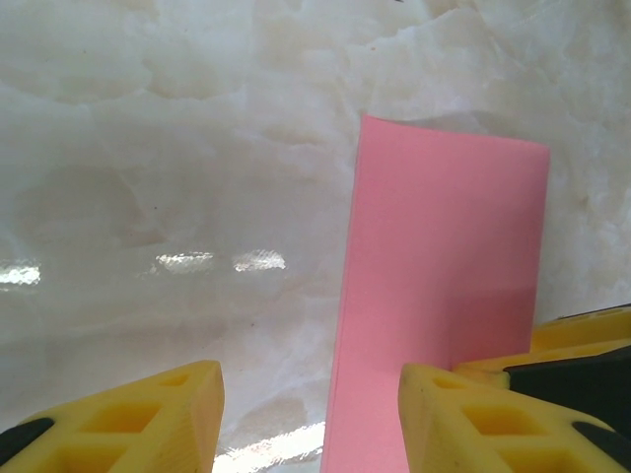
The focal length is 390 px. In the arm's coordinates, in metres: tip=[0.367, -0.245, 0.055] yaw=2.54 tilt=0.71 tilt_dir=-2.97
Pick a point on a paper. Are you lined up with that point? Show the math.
Paper: pixel (444, 266)
Going straight down, the gripper lands at: (250, 345)
Error right in the picture: about 0.086 m
Error up in the picture: about 0.024 m
Picture right, in the arm's axes = (cos(yaw), sin(yaw)) = (cos(2.54), sin(2.54)) = (-0.824, 0.566)
Picture up, in the arm's axes = (-sin(yaw), cos(yaw)) = (-0.566, -0.824)
Move = error right * picture right + error up * picture up = 0.086 * (-0.824, 0.566) + 0.024 * (-0.566, -0.824) = (-0.084, 0.029) m
New position = tip + move = (0.367, -0.245) + (-0.084, 0.029) = (0.283, -0.216) m
Distance to move = sqrt((-0.084)^2 + 0.029^2) = 0.089 m
Lined up (within 0.02 m)? 0.089 >= 0.02, so no
